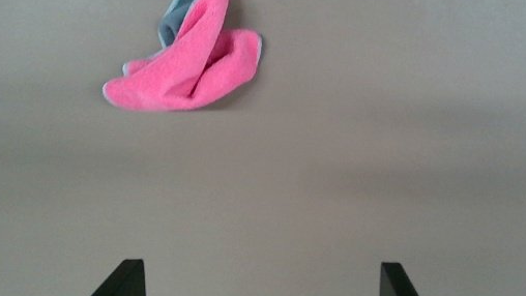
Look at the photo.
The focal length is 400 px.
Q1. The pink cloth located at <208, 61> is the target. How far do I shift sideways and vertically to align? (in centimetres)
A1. 8.0 centimeters to the left and 9.7 centimeters up

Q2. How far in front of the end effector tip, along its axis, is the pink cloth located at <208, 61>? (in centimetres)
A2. roughly 29.8 centimeters

